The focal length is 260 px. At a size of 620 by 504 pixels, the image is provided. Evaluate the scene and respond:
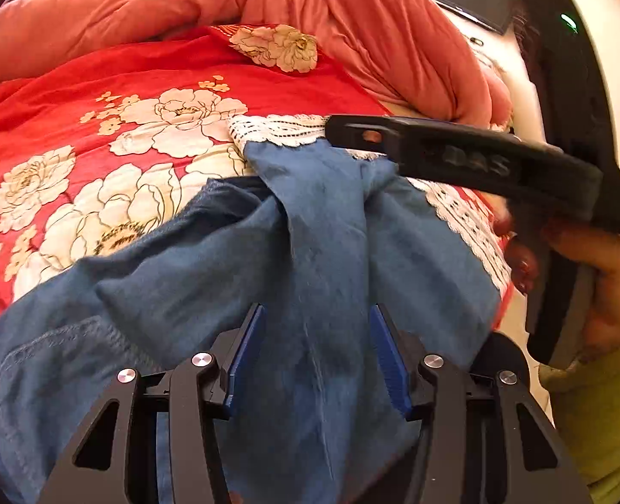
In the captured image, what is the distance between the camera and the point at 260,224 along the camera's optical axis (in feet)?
0.495

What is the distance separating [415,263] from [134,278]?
0.618ft

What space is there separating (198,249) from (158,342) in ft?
0.182

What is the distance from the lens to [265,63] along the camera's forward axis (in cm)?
36.7

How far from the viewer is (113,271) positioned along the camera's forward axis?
0.119 metres

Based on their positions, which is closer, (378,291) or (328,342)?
(328,342)

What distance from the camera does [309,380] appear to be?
12.5 centimetres

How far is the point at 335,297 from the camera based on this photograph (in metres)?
0.144

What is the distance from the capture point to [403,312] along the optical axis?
16.3cm

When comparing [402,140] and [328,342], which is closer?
[402,140]

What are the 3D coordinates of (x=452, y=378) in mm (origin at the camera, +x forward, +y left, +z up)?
(63, -42, -38)

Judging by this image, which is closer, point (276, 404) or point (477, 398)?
point (477, 398)

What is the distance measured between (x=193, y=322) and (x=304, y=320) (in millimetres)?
57

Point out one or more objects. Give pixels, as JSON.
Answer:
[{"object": "lace hem", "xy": [281, 130]}]

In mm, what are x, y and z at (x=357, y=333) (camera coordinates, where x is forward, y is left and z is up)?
(140, -26, -45)

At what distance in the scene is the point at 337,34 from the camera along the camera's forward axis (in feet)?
1.362

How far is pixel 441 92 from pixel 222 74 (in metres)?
0.453

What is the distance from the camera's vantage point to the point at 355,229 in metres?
0.171
